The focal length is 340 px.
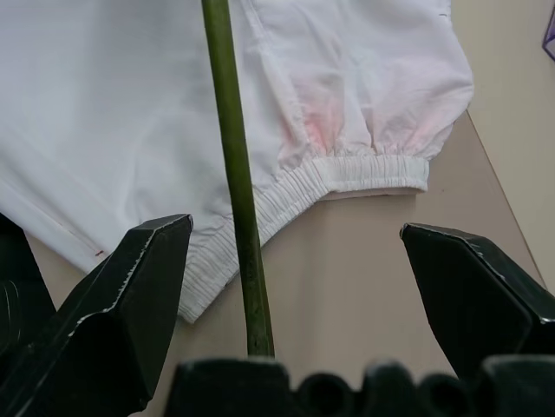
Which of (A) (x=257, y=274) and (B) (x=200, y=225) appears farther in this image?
(B) (x=200, y=225)

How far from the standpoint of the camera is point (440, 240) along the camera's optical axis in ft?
0.261

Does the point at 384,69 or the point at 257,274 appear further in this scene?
the point at 384,69

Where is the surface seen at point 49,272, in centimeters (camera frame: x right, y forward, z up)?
(-11.6, 17.7, -3.4)

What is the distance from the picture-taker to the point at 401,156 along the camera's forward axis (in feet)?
0.879

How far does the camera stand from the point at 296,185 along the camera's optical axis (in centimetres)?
22.9

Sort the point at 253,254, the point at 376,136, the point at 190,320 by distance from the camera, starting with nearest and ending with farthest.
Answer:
the point at 253,254
the point at 190,320
the point at 376,136

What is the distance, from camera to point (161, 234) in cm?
7.5

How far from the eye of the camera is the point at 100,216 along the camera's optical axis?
18.3cm

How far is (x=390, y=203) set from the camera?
10.93 inches

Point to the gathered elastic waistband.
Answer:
[347, 173]

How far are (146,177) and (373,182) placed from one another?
0.158 meters

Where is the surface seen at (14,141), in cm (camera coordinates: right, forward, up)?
(-14.1, 18.5, 3.6)

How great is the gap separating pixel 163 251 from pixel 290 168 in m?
0.166

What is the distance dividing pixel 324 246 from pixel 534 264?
0.774 ft

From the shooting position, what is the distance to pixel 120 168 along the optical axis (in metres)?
0.200

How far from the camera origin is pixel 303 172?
23.2 centimetres

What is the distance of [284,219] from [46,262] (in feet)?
0.443
